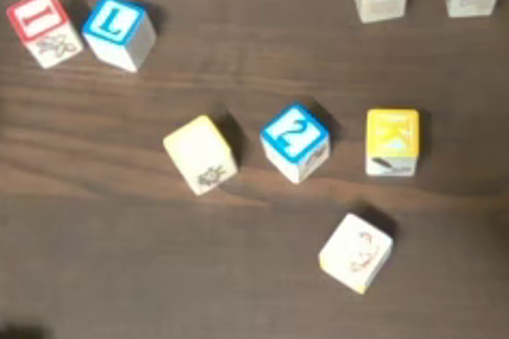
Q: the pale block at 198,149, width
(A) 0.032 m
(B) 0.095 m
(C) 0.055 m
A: (A) 0.032 m
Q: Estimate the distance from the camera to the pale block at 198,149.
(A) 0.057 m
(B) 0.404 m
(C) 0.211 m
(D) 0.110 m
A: (B) 0.404 m
